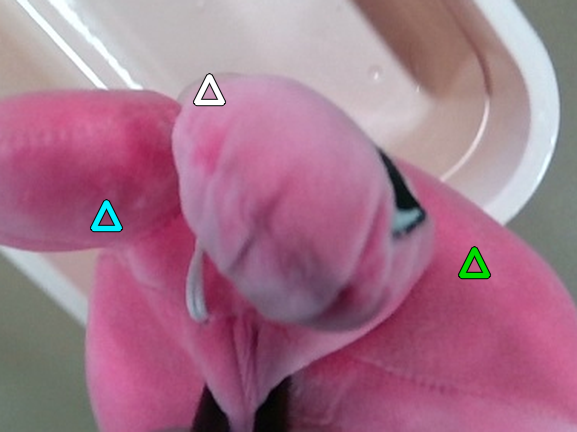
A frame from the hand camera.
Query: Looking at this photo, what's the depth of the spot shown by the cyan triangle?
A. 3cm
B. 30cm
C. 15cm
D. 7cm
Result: C
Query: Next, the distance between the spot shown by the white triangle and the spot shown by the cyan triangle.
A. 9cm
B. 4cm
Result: B
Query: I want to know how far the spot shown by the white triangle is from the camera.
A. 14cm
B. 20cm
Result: A
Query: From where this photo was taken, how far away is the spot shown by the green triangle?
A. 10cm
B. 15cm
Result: B
